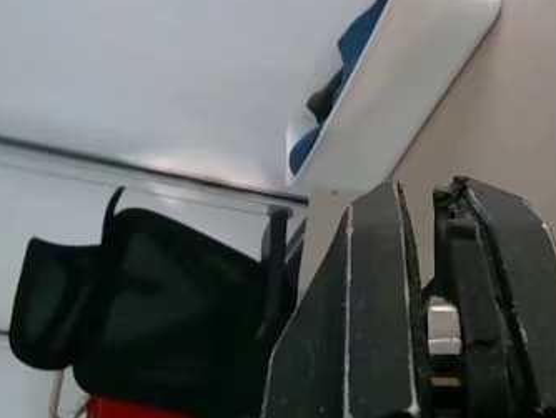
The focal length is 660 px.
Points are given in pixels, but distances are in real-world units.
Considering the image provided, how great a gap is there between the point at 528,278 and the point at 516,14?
1.414ft

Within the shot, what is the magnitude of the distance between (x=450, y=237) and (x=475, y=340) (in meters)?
0.01

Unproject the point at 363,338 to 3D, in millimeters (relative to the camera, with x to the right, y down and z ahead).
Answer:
(8, 12, 62)

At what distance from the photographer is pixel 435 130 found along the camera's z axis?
533mm

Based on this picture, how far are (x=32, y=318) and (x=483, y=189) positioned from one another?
1.34 meters

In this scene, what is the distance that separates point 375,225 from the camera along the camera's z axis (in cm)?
7.6

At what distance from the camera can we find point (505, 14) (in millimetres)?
462

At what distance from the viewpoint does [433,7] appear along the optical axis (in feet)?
1.52

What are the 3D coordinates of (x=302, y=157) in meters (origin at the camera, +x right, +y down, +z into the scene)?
(0.022, -0.047, 0.595)

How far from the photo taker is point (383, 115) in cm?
54.4

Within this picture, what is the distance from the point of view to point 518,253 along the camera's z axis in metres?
0.07

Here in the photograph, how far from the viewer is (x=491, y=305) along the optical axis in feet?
0.21

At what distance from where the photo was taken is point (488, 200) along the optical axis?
7.9cm

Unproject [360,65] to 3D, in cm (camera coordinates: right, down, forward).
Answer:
(6.3, -11.0, 49.9)

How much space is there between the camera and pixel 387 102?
53.4 centimetres
